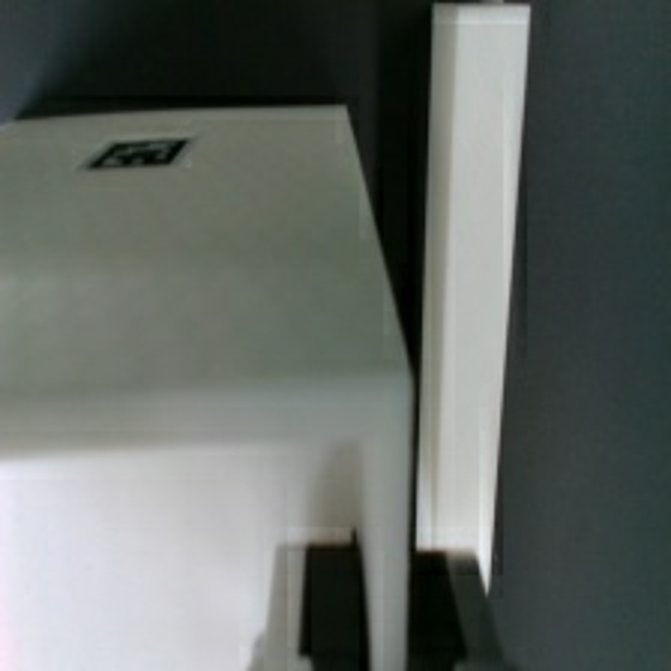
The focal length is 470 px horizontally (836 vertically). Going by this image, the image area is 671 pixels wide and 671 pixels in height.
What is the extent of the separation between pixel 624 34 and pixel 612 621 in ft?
0.475

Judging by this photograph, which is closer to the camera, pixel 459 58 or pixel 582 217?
pixel 459 58

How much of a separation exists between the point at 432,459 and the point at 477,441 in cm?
1.7

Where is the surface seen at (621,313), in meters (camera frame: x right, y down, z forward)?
(0.109, -0.004, 0.185)

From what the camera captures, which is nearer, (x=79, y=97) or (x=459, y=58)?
(x=459, y=58)

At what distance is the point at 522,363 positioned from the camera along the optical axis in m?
0.187

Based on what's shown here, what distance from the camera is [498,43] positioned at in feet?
0.440

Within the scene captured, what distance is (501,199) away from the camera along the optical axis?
0.143 metres

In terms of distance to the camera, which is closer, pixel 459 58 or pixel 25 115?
pixel 459 58

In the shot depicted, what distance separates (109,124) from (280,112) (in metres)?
0.055

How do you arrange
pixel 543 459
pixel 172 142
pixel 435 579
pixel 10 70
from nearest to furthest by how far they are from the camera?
pixel 435 579 → pixel 172 142 → pixel 10 70 → pixel 543 459

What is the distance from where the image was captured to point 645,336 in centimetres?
18.8

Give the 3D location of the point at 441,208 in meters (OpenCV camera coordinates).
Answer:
(0.033, -0.022, 0.153)

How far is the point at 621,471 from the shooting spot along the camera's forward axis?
20.0cm

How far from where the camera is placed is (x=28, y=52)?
0.155 m

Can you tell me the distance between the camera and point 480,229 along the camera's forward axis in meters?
0.144

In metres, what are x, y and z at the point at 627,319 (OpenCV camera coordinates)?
(0.112, -0.002, 0.185)

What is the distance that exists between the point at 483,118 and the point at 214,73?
0.288ft

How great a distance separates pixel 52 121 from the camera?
15.6cm

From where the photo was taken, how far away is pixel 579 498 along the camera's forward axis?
0.202m

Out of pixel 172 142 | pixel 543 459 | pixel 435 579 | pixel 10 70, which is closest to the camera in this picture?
pixel 435 579

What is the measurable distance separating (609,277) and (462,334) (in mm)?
72
